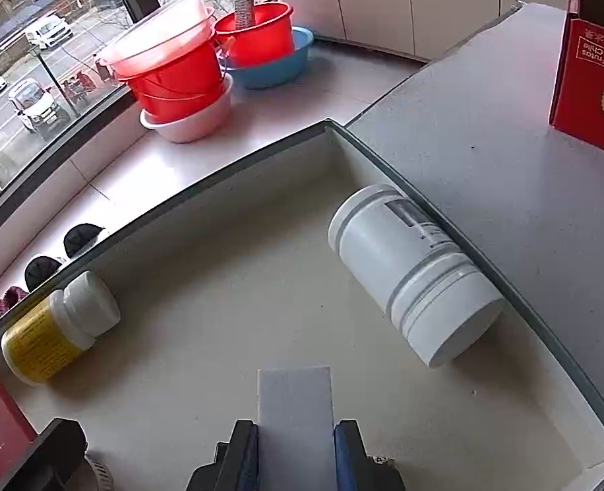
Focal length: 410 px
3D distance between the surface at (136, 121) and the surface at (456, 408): 4.9 feet
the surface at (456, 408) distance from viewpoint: 0.5 feet
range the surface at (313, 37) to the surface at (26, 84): 3.6 feet
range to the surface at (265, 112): 4.2 feet
